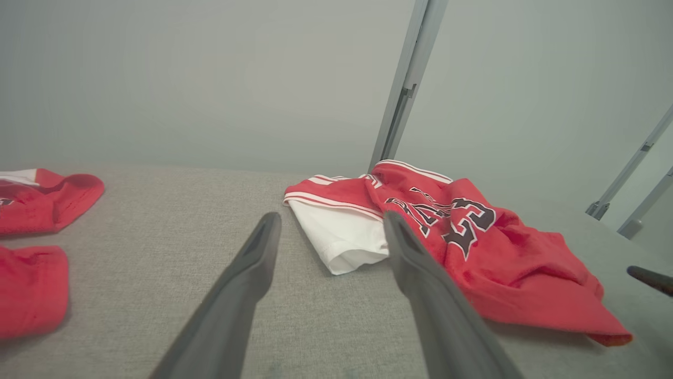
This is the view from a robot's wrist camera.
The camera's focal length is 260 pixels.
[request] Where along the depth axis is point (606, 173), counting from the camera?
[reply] 93.6 centimeters.
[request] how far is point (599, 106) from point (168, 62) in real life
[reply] 118.5 centimeters.
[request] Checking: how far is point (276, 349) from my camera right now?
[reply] 16.8 centimeters.
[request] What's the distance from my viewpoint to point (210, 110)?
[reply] 56.2 centimeters.
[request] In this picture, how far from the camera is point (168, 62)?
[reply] 49.7 centimeters.
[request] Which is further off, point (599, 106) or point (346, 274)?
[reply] Point (599, 106).
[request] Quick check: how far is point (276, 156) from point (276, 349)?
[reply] 54.2 centimeters.
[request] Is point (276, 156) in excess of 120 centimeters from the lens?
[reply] No.
